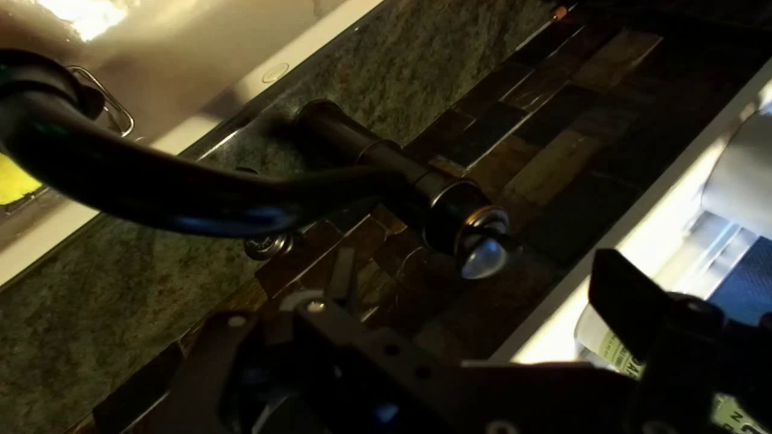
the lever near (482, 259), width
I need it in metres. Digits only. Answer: 0.03
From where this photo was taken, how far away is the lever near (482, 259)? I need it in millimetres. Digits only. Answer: 276
